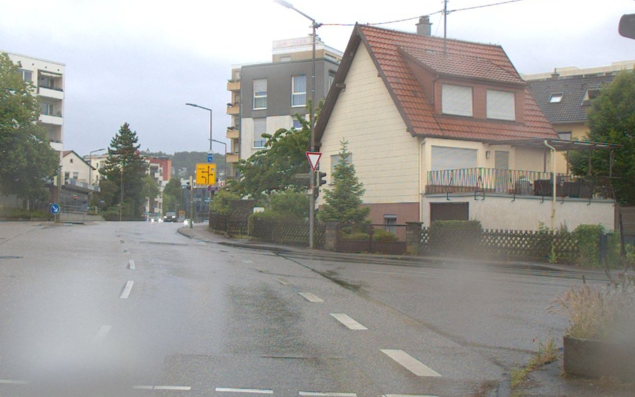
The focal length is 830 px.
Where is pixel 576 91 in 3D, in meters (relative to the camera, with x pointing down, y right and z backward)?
(-6.95, 17.60, -57.96)

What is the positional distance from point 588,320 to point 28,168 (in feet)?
237

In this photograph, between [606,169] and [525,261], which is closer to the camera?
[525,261]

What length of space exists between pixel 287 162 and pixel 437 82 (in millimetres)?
10209

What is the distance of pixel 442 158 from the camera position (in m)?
33.6

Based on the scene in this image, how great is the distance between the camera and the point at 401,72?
35044mm

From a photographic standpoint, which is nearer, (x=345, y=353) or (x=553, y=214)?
(x=345, y=353)

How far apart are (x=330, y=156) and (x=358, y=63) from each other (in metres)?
4.32

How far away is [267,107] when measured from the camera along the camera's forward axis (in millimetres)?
64067

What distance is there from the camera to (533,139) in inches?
1281

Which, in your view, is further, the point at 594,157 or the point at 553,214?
the point at 594,157

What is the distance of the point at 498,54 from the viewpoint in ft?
131

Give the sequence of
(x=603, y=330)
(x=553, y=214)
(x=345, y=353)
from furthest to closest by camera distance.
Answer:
1. (x=553, y=214)
2. (x=345, y=353)
3. (x=603, y=330)

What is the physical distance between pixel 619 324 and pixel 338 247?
23.9 meters

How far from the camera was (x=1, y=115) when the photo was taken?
229 ft

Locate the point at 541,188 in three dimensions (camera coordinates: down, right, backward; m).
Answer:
(-0.34, 8.48, -32.20)

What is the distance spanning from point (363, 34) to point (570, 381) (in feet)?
97.2

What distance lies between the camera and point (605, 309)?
7.98 meters

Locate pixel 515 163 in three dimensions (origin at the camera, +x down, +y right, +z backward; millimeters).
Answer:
(-1395, 8338, -35760)

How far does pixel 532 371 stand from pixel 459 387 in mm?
871

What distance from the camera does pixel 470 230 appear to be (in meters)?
28.0

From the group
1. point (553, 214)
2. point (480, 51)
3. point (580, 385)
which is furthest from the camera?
point (480, 51)

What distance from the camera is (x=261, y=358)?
854 cm
